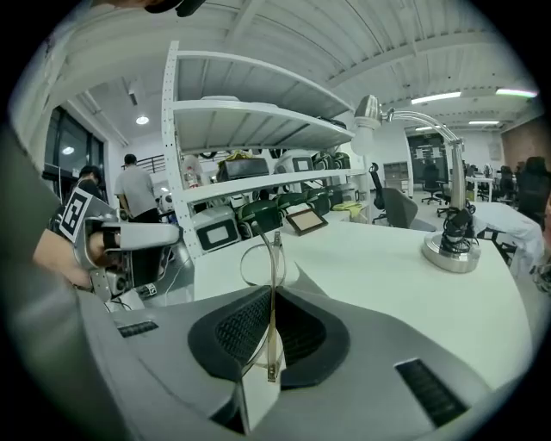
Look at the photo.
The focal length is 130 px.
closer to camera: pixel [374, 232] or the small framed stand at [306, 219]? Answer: pixel [374, 232]
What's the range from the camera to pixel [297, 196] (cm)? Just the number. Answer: 101.7
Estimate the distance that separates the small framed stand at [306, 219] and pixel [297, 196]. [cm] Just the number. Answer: 50.7
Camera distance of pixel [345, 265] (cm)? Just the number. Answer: 27.1
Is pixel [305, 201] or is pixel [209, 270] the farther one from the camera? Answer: pixel [305, 201]
